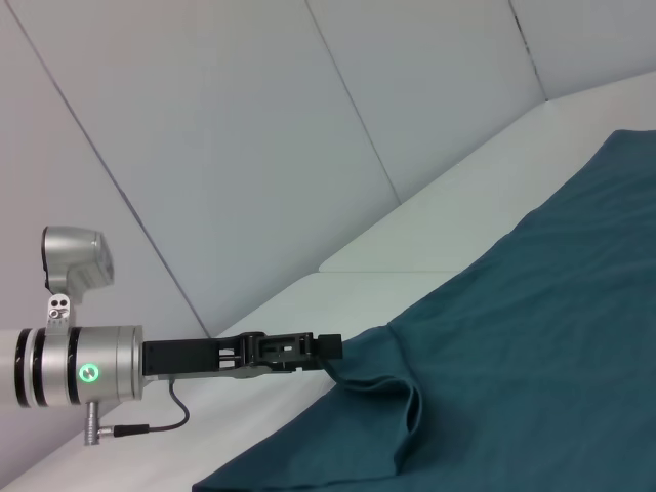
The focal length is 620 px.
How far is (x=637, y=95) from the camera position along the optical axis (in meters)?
0.909

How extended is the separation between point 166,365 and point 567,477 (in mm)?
298

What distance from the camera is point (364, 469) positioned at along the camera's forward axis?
406 millimetres

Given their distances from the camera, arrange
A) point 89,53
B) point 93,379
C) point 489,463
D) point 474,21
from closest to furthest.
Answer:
point 489,463
point 93,379
point 89,53
point 474,21

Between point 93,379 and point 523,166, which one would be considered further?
point 523,166

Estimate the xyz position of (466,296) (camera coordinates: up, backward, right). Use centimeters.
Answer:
(-4.5, -57.2, 12.2)

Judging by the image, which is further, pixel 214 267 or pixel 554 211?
pixel 214 267

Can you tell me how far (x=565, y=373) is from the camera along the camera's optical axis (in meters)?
0.402

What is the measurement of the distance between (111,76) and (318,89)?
304 mm

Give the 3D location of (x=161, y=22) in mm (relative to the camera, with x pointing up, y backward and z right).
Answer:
(307, -849, -234)

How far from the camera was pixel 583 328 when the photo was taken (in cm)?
43.8

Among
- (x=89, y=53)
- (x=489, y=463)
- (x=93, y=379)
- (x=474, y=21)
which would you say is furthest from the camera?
(x=474, y=21)

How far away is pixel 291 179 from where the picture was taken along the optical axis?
94.7 centimetres

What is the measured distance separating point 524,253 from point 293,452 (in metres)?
0.291

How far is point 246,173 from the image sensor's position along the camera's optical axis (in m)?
0.912

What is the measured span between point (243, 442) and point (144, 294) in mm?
374

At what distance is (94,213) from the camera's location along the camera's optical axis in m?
0.817

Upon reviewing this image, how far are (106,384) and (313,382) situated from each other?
0.622 feet

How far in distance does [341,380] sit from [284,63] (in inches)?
22.90

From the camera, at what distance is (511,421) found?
38.3 centimetres

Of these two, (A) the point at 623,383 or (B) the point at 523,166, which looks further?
(B) the point at 523,166

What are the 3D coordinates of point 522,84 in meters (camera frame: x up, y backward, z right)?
(0.302, -1.154, 0.347)

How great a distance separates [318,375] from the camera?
58.8 centimetres
